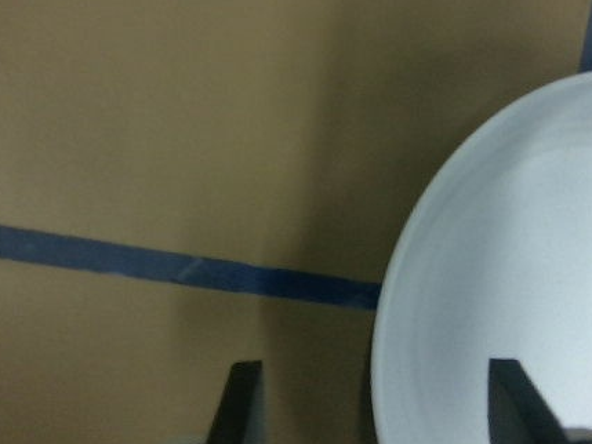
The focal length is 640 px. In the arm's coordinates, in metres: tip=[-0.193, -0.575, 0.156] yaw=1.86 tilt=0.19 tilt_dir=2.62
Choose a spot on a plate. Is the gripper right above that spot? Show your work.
Plate: pixel (584, 244)
Spot straight below the gripper: (337, 333)
Error right in the picture ≈ 0.098 m
Error up in the picture ≈ 0.026 m
Picture right, in the arm's axes = (cos(yaw), sin(yaw)) = (cos(1.86), sin(1.86)) = (-0.285, 0.958)
Picture up, in the arm's axes = (-sin(yaw), cos(yaw)) = (-0.958, -0.285)
Move = error right × picture right + error up × picture up = 0.098 × (-0.285, 0.958) + 0.026 × (-0.958, -0.285) = (-0.053, 0.086) m
Goal = tip + move = (-0.193, -0.575) + (-0.053, 0.086) = (-0.246, -0.489) m
Distance to move = √((-0.053)² + 0.086²) = 0.101 m
Lined up (within 0.02 m)? 0.101 ≥ 0.02, so no
